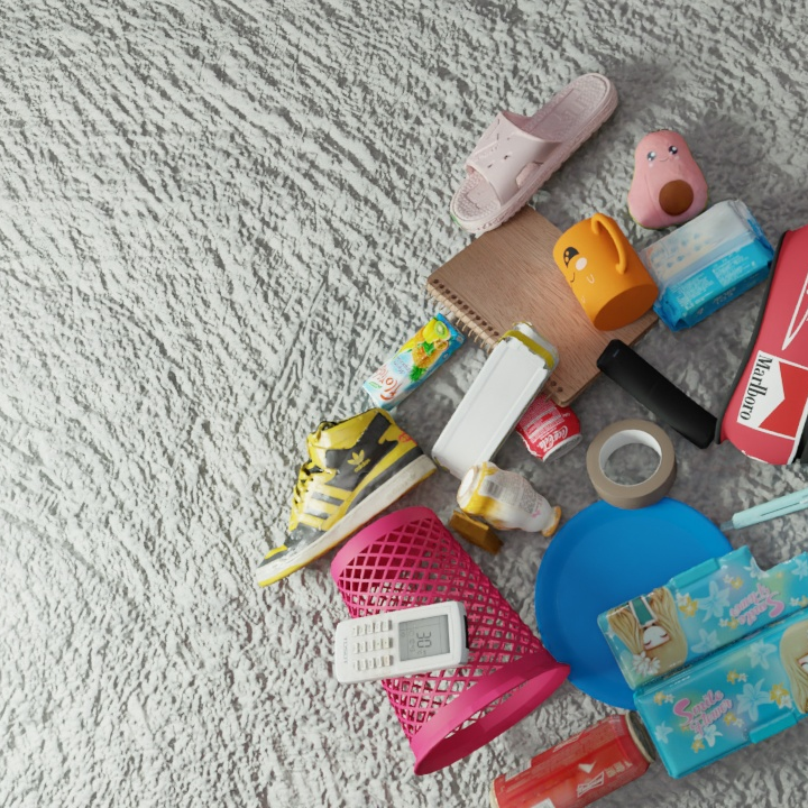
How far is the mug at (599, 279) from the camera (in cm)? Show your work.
Edges: (574, 224), (633, 322)
Real size across the line of sight ≈ 11.9 cm
Size in the image = √((633 − 574)² + (322 − 224)²) = 114 px
Focal length ≈ 1030 px
Depth = focal length × real size / size in the image = 1030 × 11.9 / 114 = 107.5 cm
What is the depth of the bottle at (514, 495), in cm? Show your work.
Edges: (462, 478), (557, 526)
Real size across the line of sight ≈ 11.4 cm
Size in the image = √((557 − 462)² + (526 − 478)²) = 106 px
Depth = focal length × real size / size in the image = 1030 × 11.4 / 106 = 110.8 cm
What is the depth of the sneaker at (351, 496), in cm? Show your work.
Edges: (255, 579), (423, 451)
Real size across the line of sight ≈ 23.5 cm
Size in the image = √((423 − 255)² + (579 − 451)²) = 211 px
Depth = focal length × real size / size in the image = 1030 × 23.5 / 211 = 114.7 cm
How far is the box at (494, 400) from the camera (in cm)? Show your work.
Edges: (541, 335), (444, 469)
Real size across the line of sight ≈ 17.5 cm
Size in the image = √((541 − 444)² + (469 − 335)²) = 165 px
Depth = focal length × real size / size in the image = 1030 × 17.5 / 165 = 109.2 cm
